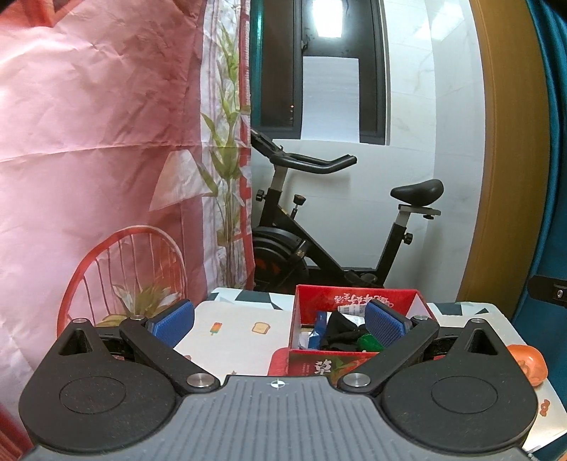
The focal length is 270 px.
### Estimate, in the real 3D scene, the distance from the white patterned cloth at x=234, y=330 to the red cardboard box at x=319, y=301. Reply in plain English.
Estimated: 0.228 m.

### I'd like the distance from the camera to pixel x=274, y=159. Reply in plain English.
0.938 m or so.

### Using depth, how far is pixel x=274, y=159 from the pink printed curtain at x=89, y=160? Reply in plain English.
I get 0.708 m.

